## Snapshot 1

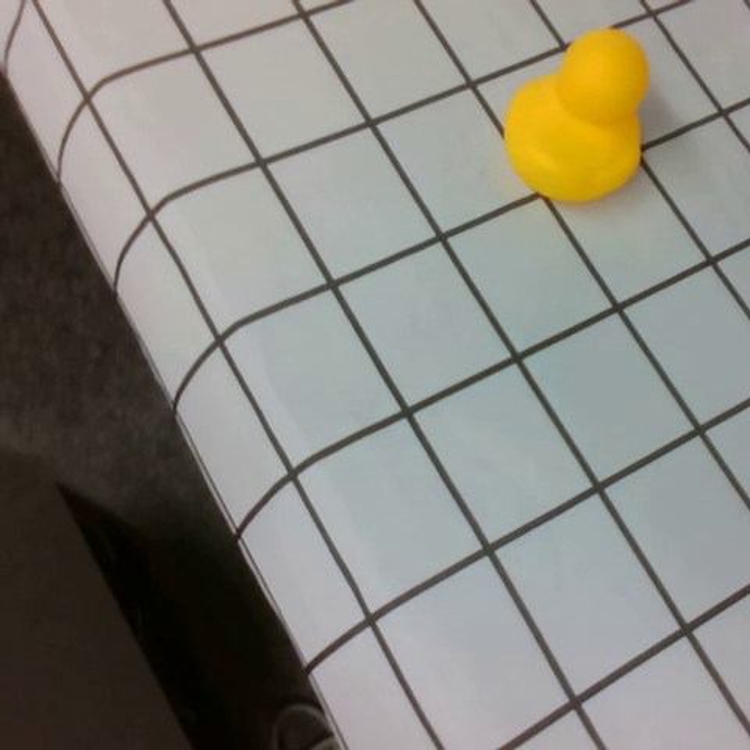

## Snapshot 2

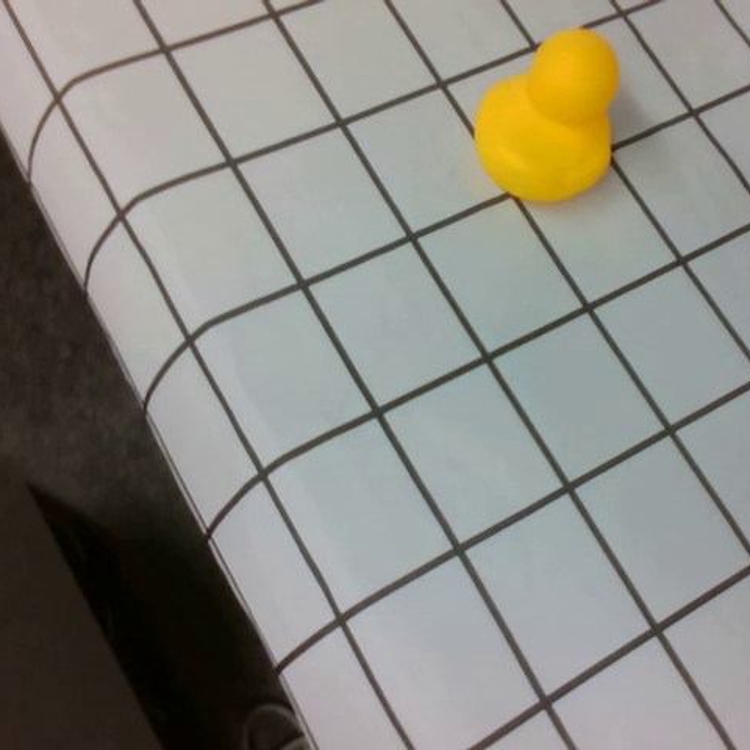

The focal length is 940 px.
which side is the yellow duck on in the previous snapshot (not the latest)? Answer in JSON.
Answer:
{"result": "right"}
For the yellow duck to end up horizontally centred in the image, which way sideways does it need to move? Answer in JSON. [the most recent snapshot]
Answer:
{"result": "left"}
